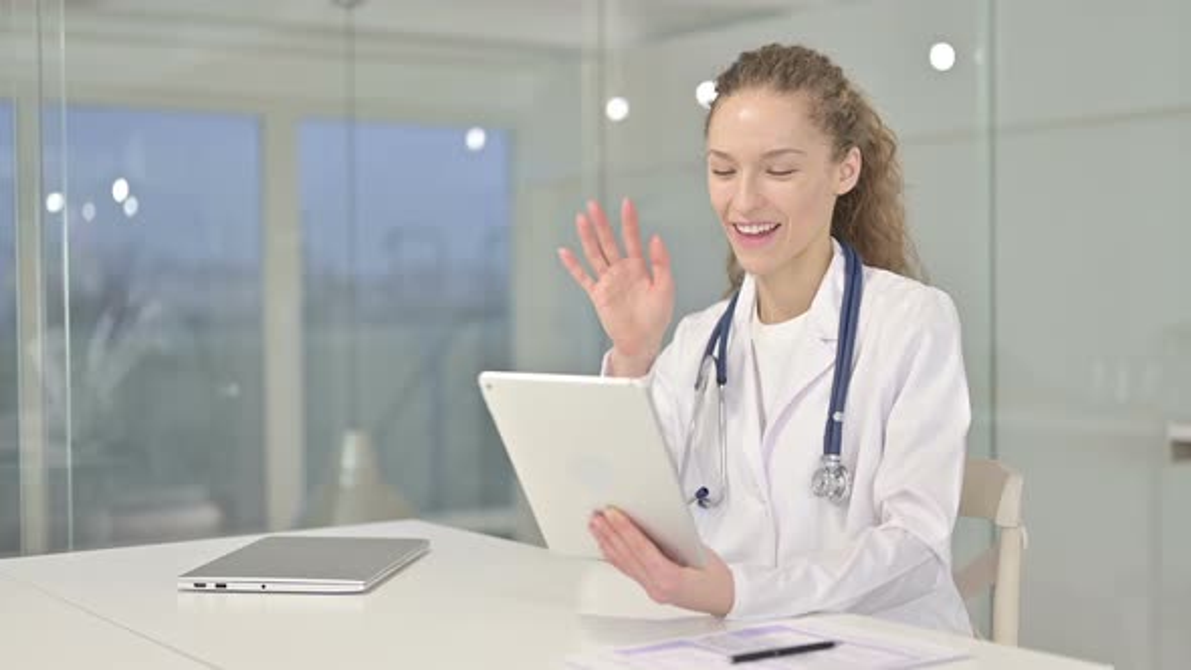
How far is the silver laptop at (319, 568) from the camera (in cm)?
238.5
